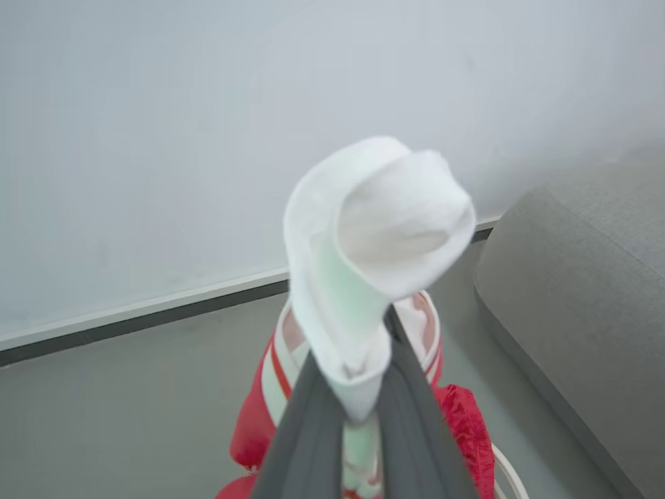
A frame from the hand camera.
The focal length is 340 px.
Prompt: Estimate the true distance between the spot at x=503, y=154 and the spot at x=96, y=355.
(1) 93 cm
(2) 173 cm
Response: (1) 93 cm

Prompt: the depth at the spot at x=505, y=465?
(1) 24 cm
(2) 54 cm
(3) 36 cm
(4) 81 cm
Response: (3) 36 cm

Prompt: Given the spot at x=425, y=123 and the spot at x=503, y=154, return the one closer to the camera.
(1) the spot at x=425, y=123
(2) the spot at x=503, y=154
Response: (1) the spot at x=425, y=123

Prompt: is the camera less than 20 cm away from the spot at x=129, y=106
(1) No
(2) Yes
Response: (1) No

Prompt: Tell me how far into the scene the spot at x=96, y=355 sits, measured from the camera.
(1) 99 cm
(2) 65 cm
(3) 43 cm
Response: (2) 65 cm

